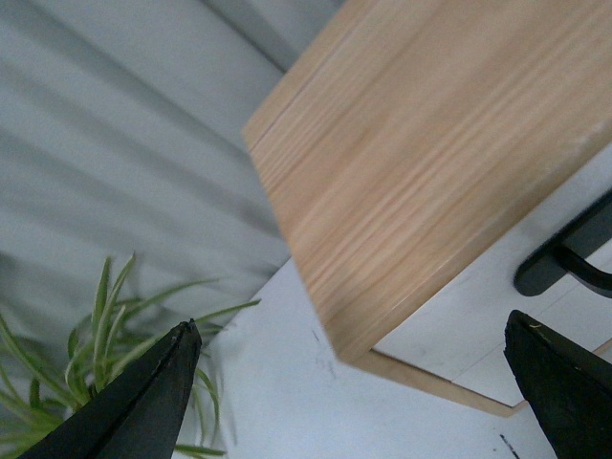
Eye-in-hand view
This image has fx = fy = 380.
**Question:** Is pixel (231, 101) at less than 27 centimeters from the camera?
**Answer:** No.

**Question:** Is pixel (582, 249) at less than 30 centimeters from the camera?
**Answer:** Yes.

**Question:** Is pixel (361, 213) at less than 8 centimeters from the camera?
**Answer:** No.

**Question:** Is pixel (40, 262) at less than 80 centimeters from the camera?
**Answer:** Yes.

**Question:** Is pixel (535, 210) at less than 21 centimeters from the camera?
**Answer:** Yes.

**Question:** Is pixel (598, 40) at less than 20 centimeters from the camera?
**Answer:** Yes.

